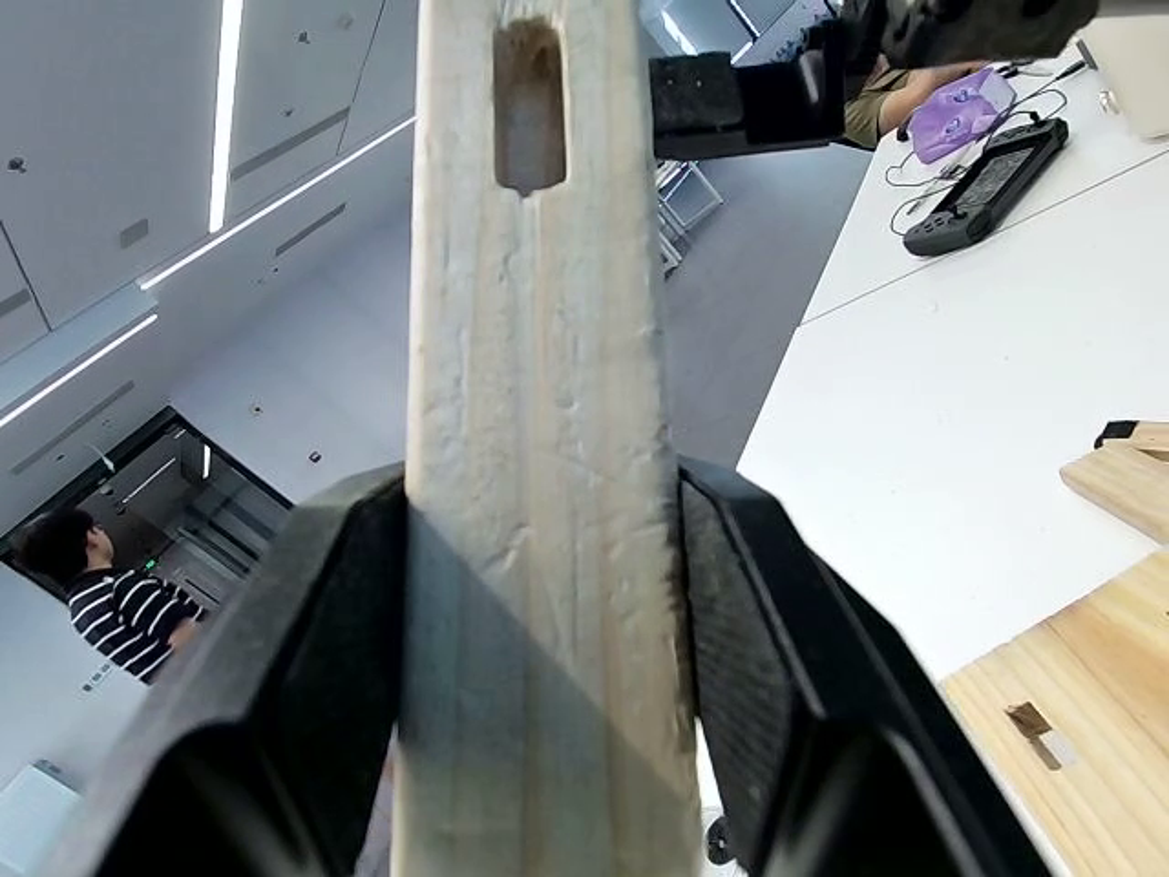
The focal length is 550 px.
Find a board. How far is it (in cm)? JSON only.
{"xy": [545, 731], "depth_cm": 7.3}
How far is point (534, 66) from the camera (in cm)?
9.8
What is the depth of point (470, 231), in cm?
8.8
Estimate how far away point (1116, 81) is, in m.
0.475
